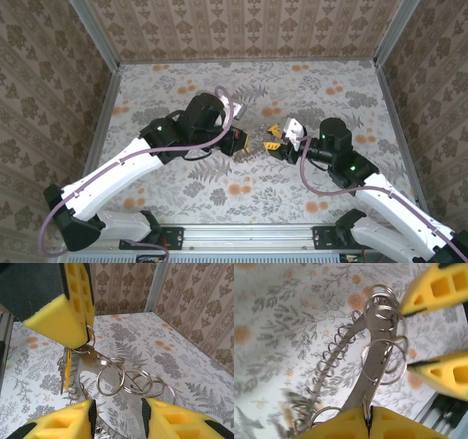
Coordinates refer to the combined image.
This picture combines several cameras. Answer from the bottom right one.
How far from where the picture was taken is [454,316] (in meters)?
0.519

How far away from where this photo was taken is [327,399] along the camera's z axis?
358 millimetres

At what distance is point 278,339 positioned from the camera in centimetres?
35.4

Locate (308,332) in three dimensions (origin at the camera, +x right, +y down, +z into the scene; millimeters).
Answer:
(-76, -34, 374)

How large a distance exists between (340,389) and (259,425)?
0.443 feet

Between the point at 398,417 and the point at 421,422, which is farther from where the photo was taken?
the point at 421,422

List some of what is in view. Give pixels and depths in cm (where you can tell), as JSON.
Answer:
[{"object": "floral tabletop", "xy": [257, 294], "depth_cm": 36.0}, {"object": "silvery metal keyring", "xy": [380, 347]}]

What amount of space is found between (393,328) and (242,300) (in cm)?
32.0

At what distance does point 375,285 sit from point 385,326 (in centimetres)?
35.2

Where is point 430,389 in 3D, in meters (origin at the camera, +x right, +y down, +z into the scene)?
(0.171, 0.082, 0.435)

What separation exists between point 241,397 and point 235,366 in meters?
0.047

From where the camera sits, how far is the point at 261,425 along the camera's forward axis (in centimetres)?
31.6

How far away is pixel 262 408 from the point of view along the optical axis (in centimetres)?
32.2

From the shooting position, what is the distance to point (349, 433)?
0.072 meters

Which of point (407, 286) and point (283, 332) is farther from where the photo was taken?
point (407, 286)

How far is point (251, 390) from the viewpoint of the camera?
1.059 feet

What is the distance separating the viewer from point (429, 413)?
421 millimetres

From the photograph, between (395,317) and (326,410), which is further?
(326,410)
